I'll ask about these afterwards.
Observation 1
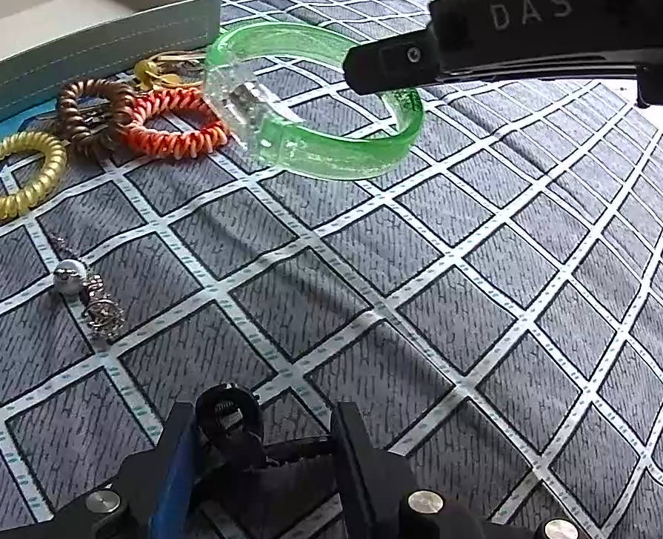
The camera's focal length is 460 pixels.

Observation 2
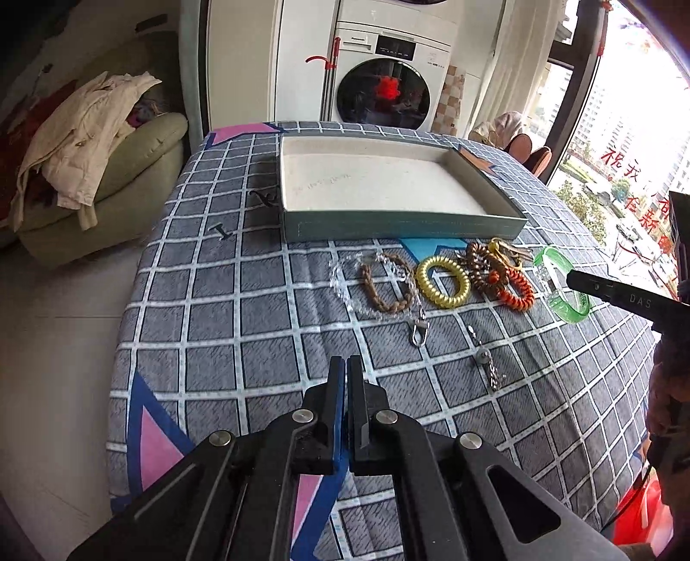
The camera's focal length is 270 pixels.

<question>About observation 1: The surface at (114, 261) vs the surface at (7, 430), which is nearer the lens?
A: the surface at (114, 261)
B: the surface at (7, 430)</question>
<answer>B: the surface at (7, 430)</answer>
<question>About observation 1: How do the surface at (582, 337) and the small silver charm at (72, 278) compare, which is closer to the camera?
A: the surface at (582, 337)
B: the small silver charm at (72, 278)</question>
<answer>B: the small silver charm at (72, 278)</answer>
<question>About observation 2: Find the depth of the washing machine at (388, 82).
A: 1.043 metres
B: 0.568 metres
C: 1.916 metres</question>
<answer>A: 1.043 metres</answer>
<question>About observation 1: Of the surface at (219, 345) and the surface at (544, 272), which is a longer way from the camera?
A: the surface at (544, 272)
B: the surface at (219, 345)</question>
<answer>A: the surface at (544, 272)</answer>
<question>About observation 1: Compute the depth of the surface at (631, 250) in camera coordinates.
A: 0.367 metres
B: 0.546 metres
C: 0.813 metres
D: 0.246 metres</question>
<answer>D: 0.246 metres</answer>
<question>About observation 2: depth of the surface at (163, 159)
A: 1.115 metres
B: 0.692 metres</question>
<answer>B: 0.692 metres</answer>
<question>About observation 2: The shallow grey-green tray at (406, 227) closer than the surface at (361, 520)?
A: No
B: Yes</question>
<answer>A: No</answer>
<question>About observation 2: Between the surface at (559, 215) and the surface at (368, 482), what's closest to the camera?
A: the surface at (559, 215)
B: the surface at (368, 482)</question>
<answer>B: the surface at (368, 482)</answer>
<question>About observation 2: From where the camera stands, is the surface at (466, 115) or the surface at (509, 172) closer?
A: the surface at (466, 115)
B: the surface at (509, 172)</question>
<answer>B: the surface at (509, 172)</answer>
